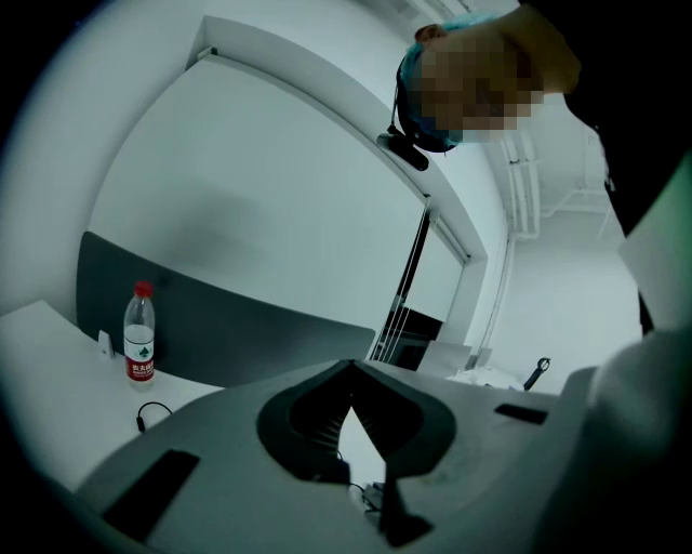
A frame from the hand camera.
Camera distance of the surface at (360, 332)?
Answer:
44.3 centimeters
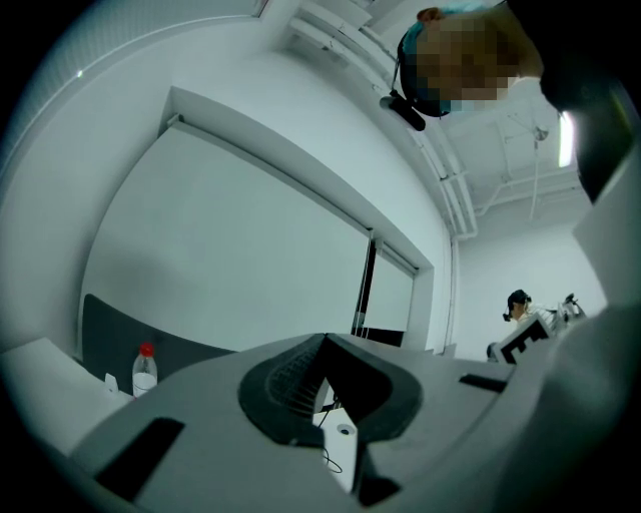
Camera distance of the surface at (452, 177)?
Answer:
126.8 centimeters
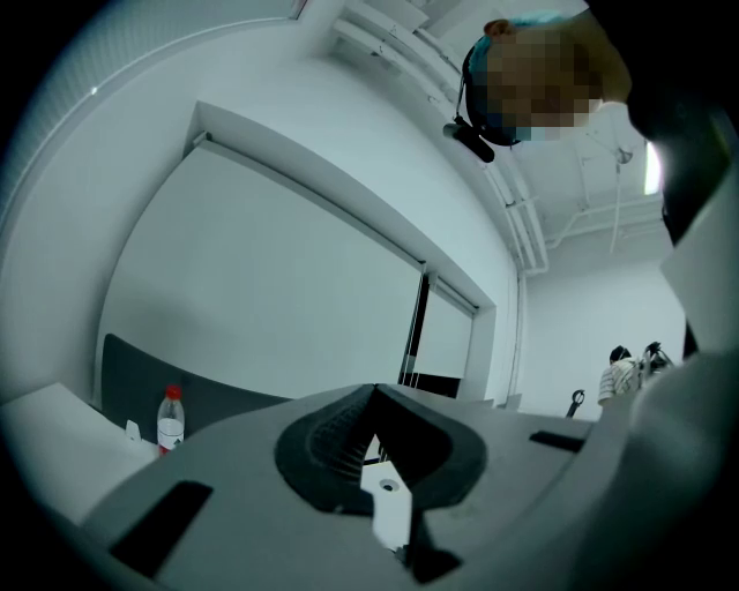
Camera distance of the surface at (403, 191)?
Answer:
75.3 centimeters
